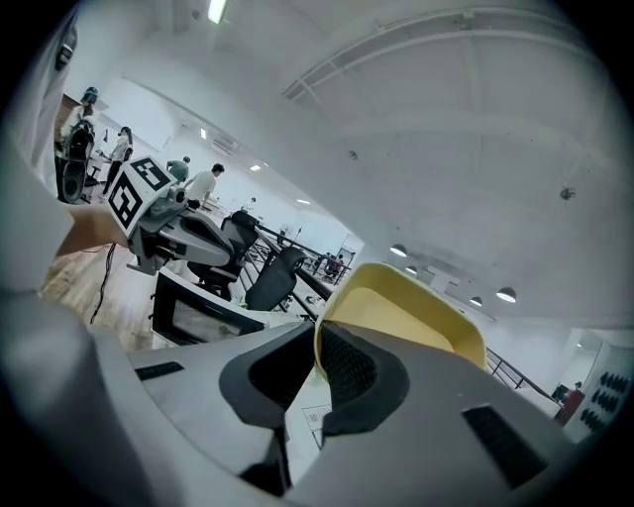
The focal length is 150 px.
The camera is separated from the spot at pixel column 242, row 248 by 1812 mm.
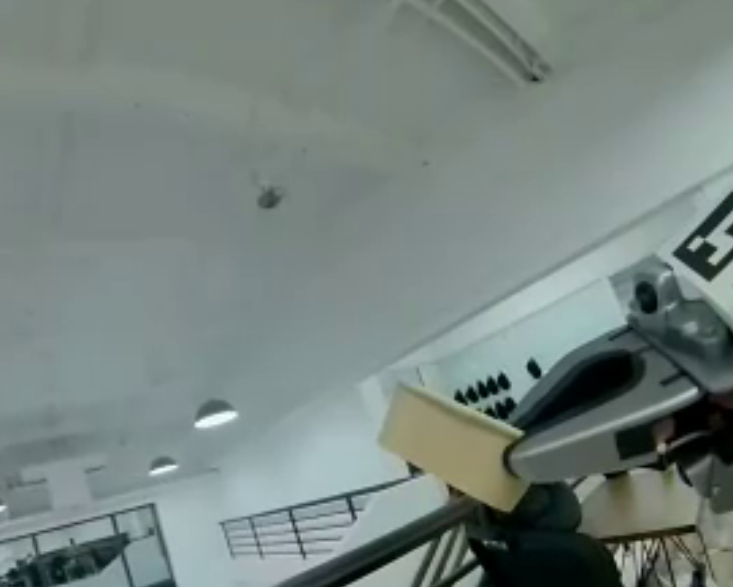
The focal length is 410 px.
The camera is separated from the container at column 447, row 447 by 234 mm.
